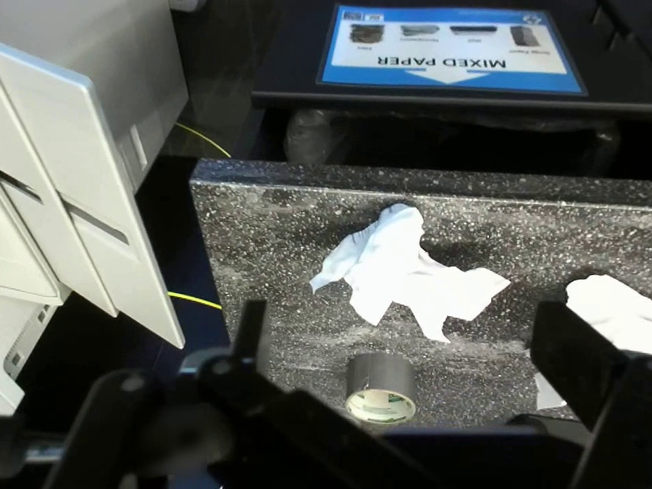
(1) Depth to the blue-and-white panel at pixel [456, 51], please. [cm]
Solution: The camera is 61.7 centimetres from the blue-and-white panel at pixel [456, 51].
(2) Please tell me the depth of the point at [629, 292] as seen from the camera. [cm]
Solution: About 45.2 centimetres.
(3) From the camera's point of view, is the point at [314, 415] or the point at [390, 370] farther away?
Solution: The farther one is the point at [390, 370].
